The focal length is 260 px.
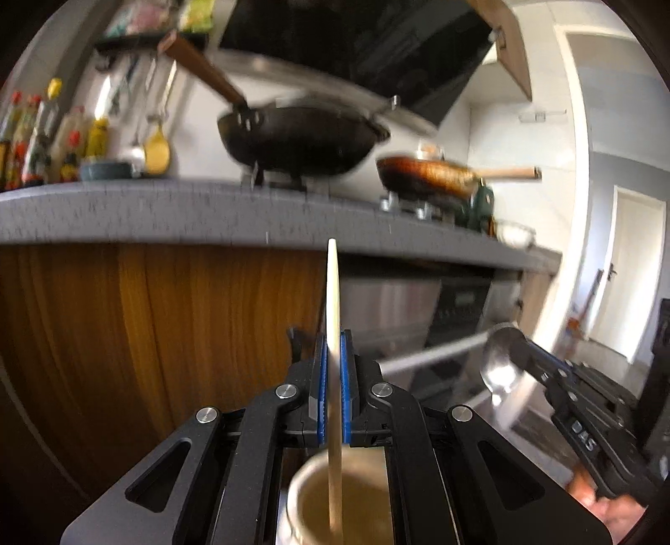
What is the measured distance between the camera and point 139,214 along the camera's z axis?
0.15 metres

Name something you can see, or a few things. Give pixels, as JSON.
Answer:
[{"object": "cream ceramic jar", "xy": [302, 499]}]

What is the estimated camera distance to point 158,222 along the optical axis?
0.16 metres

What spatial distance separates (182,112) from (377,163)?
0.61m

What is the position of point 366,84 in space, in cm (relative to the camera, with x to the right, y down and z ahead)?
(10.7, -66.0, 69.9)

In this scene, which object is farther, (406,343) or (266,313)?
(406,343)

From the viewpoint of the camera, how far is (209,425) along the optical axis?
0.06 meters

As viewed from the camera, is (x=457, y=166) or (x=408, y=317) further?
(x=457, y=166)

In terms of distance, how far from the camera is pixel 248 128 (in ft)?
1.21

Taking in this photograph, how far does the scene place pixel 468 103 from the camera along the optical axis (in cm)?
105.0

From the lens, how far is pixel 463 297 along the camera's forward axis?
43.5 centimetres

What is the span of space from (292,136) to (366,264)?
0.25 metres

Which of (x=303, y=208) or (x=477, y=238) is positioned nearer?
(x=303, y=208)

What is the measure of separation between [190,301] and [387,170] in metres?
0.61

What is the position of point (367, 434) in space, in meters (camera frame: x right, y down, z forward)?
(0.010, 0.046, 0.065)

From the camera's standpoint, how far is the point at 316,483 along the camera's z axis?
0.11m

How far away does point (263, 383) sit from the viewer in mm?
283

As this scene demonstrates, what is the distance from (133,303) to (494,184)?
1.36 metres
